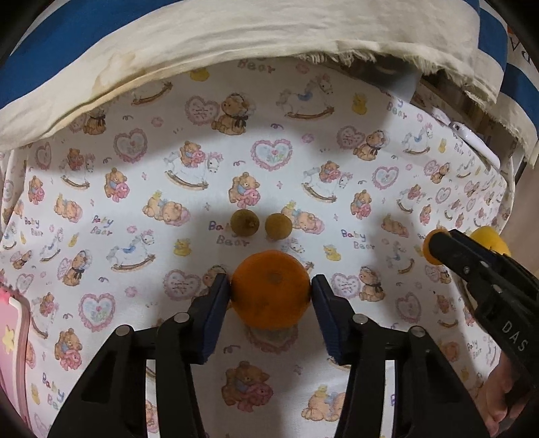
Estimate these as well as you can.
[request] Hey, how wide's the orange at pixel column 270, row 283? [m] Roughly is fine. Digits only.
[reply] 0.04
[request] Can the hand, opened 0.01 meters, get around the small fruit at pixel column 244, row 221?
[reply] no
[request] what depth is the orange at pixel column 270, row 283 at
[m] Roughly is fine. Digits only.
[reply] 0.11
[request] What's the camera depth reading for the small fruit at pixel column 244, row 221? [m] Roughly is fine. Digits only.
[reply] 0.17
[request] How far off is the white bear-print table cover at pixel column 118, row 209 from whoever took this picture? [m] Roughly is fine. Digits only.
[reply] 0.17
